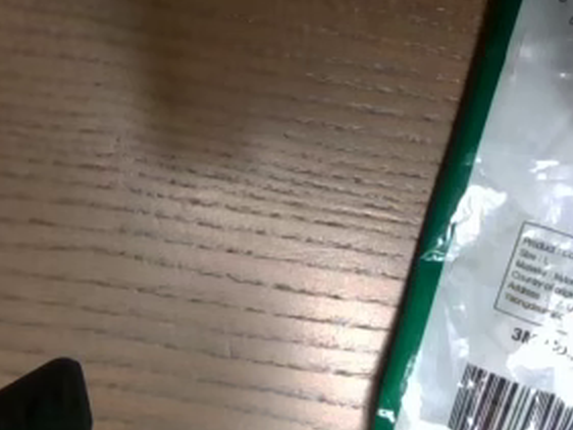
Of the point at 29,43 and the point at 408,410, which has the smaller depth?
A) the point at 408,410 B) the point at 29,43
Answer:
B)
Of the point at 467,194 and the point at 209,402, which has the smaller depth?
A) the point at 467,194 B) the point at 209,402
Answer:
A)
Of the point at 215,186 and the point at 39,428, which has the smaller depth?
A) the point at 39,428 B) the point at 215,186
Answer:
A)
